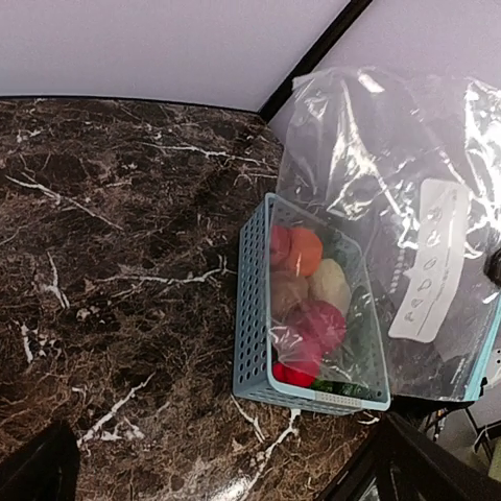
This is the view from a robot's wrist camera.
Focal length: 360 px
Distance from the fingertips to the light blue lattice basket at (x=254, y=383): 11 in.
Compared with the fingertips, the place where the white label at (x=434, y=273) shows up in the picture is higher.
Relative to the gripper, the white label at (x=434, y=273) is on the right.
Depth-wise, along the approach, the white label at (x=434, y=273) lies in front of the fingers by 4 in.
